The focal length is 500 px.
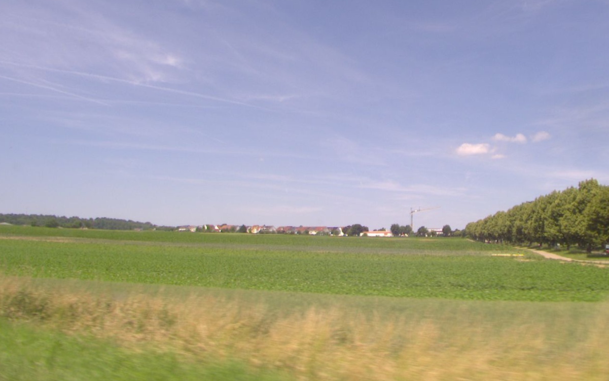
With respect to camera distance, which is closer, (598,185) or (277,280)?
(277,280)

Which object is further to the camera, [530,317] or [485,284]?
[485,284]

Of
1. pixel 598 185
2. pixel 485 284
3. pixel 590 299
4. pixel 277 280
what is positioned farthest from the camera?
pixel 598 185

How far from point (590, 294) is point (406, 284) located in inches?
407

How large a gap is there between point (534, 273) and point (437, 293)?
619 inches

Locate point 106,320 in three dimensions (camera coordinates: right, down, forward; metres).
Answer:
(-2.75, 1.78, 7.36)

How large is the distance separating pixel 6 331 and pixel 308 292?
15.3 m

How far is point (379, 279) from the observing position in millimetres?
31090

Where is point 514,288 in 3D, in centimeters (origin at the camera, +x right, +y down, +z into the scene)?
(1140, 509, 2561)

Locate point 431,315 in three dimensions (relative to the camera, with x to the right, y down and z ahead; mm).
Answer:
(3542, 3353, 13394)

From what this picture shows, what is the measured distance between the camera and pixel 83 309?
10.4 m

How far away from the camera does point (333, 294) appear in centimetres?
2209

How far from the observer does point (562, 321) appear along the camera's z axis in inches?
467

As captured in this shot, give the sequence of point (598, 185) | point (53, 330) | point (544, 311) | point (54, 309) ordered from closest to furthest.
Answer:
point (53, 330), point (54, 309), point (544, 311), point (598, 185)

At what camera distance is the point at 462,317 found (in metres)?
12.9

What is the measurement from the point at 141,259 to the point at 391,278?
3006cm

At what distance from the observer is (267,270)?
39.0 metres

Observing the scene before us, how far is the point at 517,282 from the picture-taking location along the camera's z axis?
28415mm

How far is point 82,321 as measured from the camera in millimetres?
8653

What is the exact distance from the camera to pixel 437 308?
1501 centimetres

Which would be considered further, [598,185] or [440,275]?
[598,185]

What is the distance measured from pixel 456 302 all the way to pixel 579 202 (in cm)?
6690

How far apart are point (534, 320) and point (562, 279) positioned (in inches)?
823
